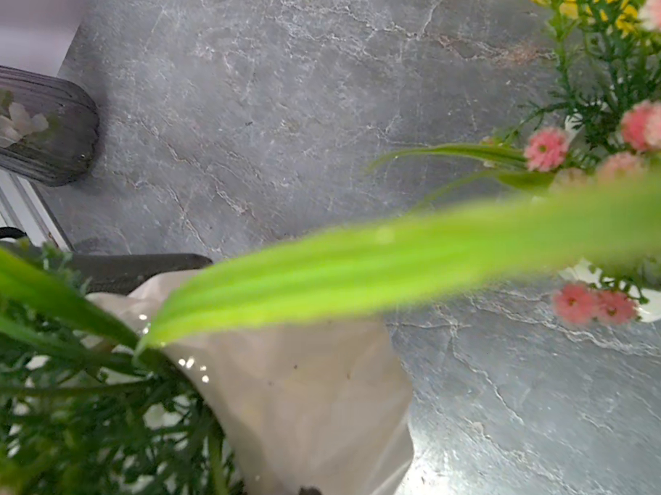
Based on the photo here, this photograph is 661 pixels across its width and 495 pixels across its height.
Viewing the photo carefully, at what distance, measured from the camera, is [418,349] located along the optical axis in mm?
302

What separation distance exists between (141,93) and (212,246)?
163mm

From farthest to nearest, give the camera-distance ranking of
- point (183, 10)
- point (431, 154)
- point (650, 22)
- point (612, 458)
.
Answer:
1. point (183, 10)
2. point (431, 154)
3. point (612, 458)
4. point (650, 22)

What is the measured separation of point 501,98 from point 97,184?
36.2cm

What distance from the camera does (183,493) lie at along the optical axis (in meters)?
0.083

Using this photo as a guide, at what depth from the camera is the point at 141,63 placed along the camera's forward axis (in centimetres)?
43.4

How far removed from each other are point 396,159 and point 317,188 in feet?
0.188

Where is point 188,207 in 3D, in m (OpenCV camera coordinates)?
(-0.120, -0.031, 0.394)

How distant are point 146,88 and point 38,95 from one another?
0.318 feet

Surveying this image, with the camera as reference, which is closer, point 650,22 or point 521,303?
point 650,22

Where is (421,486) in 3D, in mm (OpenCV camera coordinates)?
(51, 130, 295)

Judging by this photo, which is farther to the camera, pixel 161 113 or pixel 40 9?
pixel 40 9

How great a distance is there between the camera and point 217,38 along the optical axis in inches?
15.42

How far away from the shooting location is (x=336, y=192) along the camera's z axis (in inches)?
13.14

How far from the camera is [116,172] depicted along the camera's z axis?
440mm

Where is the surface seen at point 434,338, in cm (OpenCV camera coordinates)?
(5.9, 5.0, 29.8)

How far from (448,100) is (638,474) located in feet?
0.667

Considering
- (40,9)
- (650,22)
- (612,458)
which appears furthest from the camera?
(40,9)

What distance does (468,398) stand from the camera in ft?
0.945

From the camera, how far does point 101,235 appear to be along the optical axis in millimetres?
444

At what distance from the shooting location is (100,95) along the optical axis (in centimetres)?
46.0

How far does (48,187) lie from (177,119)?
7.75 inches
